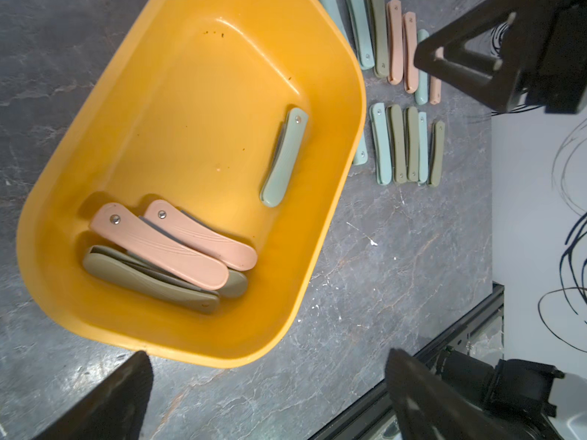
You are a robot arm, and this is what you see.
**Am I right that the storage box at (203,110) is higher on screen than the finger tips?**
yes

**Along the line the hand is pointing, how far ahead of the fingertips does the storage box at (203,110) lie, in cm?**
about 15.7 centimeters

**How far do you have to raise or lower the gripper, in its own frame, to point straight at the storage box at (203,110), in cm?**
7.1 centimeters up

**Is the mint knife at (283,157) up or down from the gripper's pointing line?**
up

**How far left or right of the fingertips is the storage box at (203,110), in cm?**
5.3 centimeters left

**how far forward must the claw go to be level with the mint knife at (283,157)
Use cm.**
about 17.6 centimeters

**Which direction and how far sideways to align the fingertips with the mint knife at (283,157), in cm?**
1.6 centimeters right

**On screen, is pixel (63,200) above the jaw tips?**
yes

